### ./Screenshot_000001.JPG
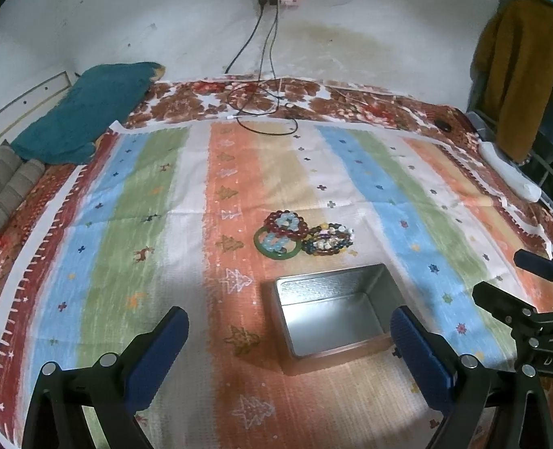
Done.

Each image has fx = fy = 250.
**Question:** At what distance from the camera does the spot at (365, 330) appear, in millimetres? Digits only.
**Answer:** 281

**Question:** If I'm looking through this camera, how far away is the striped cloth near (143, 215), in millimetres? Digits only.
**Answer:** 396

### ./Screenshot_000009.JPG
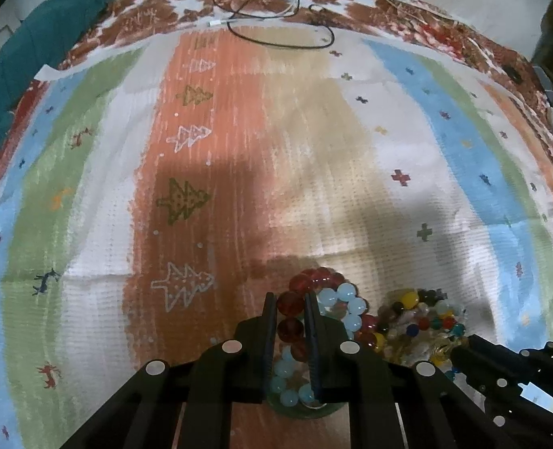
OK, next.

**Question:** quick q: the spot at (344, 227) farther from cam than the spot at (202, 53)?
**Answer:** No

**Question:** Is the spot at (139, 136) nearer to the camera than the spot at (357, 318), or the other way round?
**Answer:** spot at (357, 318)

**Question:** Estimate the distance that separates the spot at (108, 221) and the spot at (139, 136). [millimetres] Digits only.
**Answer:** 91

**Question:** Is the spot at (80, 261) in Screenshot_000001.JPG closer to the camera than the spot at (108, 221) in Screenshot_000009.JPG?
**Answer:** No

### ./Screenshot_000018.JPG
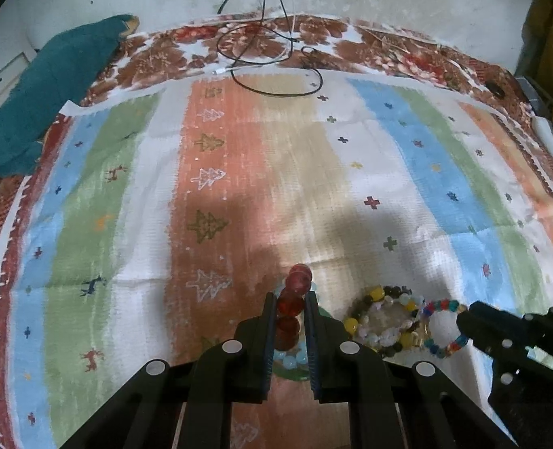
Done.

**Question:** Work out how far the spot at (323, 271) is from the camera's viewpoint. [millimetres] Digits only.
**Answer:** 235

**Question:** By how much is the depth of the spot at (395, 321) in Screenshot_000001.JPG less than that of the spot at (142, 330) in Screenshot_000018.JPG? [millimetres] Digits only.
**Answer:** 90

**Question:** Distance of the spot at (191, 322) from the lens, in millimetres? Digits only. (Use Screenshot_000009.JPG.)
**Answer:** 141

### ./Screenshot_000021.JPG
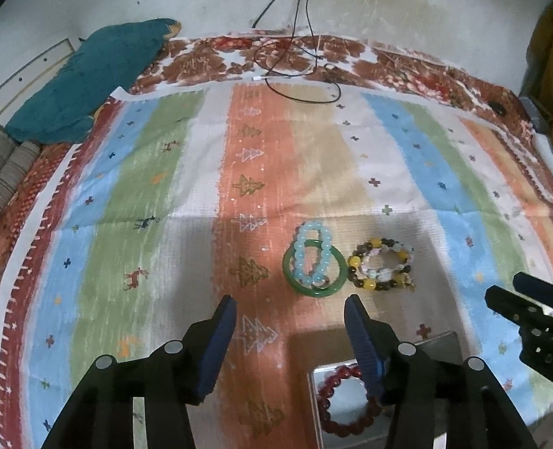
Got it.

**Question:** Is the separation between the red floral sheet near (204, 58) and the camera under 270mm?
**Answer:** No

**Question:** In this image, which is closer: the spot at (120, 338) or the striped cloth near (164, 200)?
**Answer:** spot at (120, 338)

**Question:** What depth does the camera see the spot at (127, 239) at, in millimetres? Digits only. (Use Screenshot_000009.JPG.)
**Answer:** 161

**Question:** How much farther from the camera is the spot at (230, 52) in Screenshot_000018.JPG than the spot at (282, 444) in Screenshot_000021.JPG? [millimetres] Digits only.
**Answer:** 333

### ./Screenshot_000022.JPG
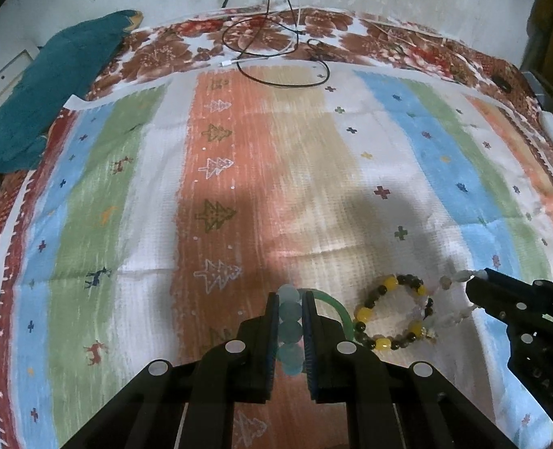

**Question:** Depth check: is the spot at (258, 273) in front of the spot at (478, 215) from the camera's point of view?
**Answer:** Yes

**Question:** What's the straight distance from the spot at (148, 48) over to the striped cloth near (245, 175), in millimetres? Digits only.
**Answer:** 587

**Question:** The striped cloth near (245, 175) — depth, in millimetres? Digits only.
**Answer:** 280

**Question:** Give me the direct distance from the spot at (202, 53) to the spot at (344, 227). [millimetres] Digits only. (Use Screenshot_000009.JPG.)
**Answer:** 304

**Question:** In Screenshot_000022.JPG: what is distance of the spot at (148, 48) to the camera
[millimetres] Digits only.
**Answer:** 492

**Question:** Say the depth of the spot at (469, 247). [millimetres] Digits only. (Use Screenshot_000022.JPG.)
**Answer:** 230

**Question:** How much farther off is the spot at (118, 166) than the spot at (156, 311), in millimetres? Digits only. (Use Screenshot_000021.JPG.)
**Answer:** 136

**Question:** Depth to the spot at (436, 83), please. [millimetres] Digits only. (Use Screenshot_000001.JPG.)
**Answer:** 964

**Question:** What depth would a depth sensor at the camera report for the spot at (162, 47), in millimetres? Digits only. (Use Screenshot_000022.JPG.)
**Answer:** 489

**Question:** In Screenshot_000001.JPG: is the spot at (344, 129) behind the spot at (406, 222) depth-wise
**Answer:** Yes

